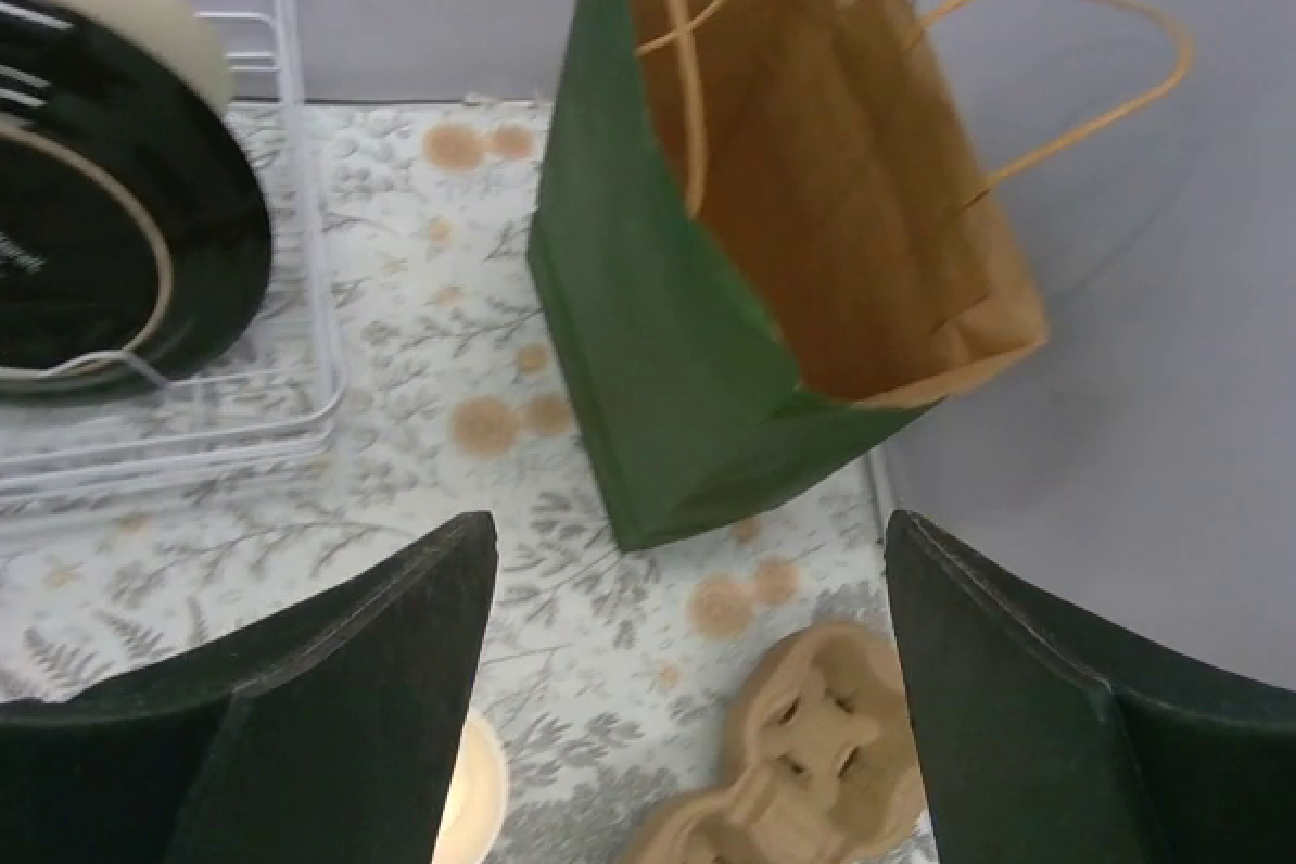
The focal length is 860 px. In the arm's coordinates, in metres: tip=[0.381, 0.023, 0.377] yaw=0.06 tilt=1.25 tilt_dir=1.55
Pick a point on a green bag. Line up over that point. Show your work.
Green bag: pixel (754, 335)
Spot straight below the gripper: (532, 682)
Error right in the image ≈ 0.047 m
Error up in the image ≈ 0.092 m
Image right, in the arm's axes = (cos(yaw), sin(yaw)) = (cos(0.06), sin(0.06)) = (0.998, 0.060)
Image up, in the arm's axes = (-sin(yaw), cos(yaw)) = (-0.060, 0.998)
Move = error right * image right + error up * image up = 0.047 * (0.998, 0.060) + 0.092 * (-0.060, 0.998) = (0.041, 0.095) m
Target = tip + move = (0.381, 0.023) + (0.041, 0.095) = (0.422, 0.118) m
Length of the move = sqrt(0.041^2 + 0.095^2) = 0.103 m
Lined up before the move (within 0.02 m)? 0.103 >= 0.02, so no
